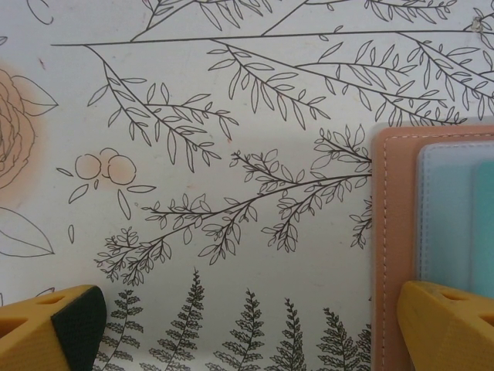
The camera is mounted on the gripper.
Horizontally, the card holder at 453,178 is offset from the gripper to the right.
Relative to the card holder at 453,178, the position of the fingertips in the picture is lower.
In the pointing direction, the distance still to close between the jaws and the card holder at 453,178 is 0.016 m.
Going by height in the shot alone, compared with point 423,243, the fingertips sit lower.
